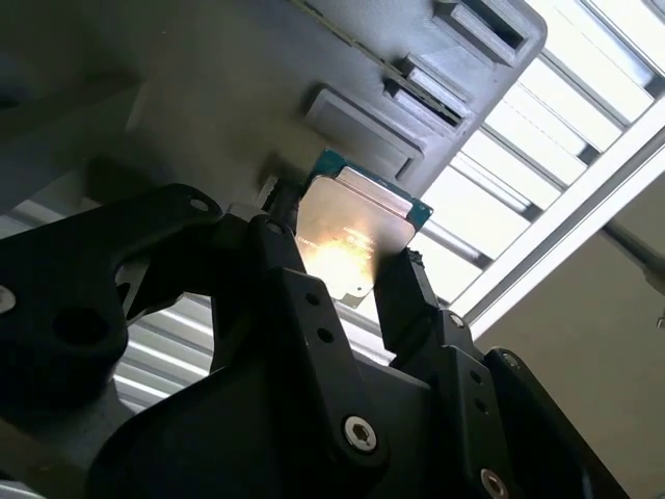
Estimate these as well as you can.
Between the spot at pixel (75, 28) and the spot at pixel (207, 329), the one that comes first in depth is the spot at pixel (75, 28).
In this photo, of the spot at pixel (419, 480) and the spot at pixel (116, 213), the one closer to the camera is the spot at pixel (419, 480).
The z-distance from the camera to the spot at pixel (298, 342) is 73 millimeters.
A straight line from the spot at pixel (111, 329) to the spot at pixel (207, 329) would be 222 millimeters long.
